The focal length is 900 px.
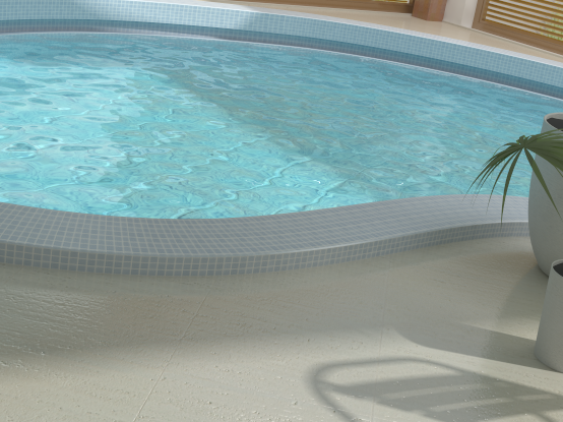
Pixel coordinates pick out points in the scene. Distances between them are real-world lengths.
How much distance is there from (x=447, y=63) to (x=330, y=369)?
24.5ft

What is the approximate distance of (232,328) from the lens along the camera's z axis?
9.70 ft

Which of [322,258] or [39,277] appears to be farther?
[322,258]

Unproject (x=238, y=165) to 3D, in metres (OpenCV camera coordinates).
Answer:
(-0.26, -0.28, 5.45)

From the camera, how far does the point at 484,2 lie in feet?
38.1

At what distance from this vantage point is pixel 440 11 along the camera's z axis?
1184cm

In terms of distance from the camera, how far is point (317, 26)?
380 inches

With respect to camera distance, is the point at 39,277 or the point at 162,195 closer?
the point at 39,277

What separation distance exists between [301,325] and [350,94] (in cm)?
507

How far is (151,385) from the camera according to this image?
2571 millimetres

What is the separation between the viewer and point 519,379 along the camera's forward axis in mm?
2944

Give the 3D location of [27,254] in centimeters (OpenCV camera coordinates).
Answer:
(-87, 15, 313)

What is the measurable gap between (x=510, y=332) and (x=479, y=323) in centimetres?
12

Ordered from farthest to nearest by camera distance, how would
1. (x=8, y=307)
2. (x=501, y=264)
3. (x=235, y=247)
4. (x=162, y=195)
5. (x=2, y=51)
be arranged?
1. (x=2, y=51)
2. (x=162, y=195)
3. (x=501, y=264)
4. (x=235, y=247)
5. (x=8, y=307)

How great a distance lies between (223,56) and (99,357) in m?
6.18

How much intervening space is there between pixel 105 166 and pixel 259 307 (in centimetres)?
219

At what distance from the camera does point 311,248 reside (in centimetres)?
350

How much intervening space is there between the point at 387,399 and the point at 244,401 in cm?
44

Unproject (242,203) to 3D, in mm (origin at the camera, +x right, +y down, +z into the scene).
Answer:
(-209, -39, 4831)

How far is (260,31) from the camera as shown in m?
9.46

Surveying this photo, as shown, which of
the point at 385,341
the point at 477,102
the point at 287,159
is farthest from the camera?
the point at 477,102

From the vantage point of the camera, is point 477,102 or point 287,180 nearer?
point 287,180

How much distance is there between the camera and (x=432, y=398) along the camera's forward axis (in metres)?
2.75
